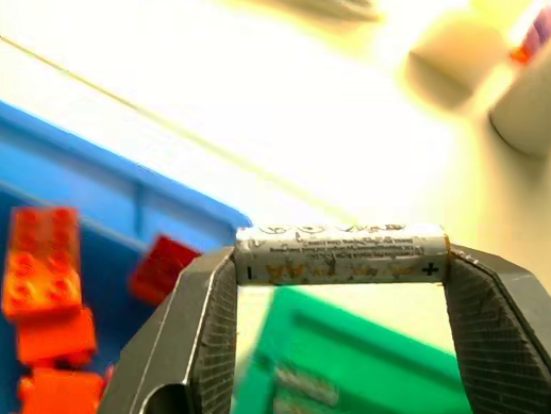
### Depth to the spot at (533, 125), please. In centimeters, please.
36.3 cm.

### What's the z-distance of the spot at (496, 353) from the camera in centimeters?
7.1 cm.

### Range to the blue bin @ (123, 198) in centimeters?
20.2 cm.

